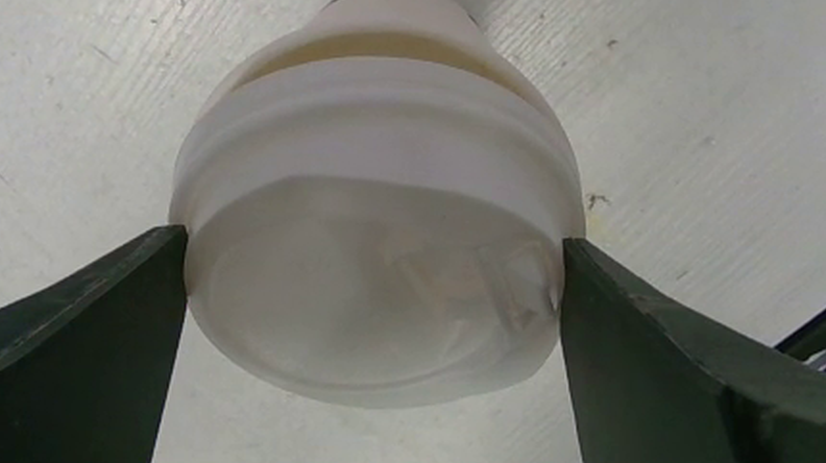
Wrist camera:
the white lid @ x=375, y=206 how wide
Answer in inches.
approximately 2.9 in

